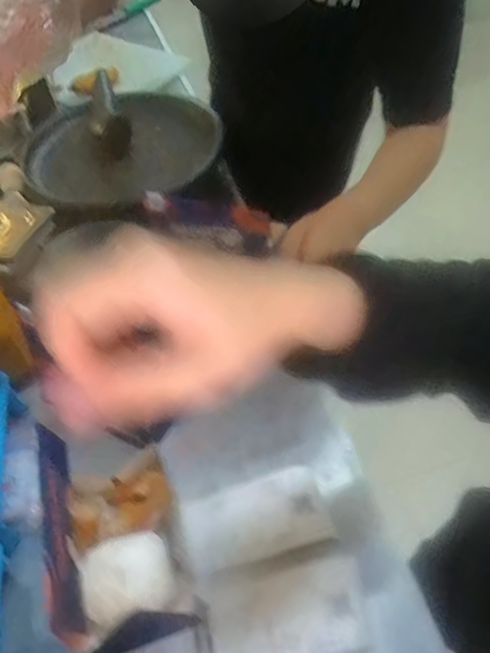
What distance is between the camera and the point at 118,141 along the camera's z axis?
91.1cm

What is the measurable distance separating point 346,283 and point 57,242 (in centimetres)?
57.8

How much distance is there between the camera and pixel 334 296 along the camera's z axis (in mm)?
262

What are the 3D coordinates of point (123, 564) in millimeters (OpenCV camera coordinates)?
(-114, 224, 475)

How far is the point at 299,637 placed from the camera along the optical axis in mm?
463

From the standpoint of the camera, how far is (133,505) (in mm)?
526

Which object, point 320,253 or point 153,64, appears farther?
point 153,64

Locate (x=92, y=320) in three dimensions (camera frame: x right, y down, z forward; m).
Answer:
(-0.060, -0.002, 0.199)

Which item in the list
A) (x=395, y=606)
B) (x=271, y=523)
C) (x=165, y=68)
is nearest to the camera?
(x=395, y=606)

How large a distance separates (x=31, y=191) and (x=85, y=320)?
0.73m

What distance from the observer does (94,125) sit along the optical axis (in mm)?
913

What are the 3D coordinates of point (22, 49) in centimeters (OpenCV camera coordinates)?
(-21.2, -26.4, 48.1)

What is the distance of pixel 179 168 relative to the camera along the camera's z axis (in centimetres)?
87.1

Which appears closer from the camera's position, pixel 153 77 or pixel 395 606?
pixel 395 606

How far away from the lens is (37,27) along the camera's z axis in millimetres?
480

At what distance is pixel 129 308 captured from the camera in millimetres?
202

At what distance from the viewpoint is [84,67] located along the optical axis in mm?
1266

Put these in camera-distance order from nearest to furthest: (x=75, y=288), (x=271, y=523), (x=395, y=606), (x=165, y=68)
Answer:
(x=75, y=288) < (x=395, y=606) < (x=271, y=523) < (x=165, y=68)

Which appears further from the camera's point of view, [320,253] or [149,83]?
[149,83]

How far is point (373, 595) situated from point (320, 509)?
0.09 m

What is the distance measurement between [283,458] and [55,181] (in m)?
0.62

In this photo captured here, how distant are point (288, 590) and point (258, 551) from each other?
1.77 inches

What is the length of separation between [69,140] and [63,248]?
27.4cm
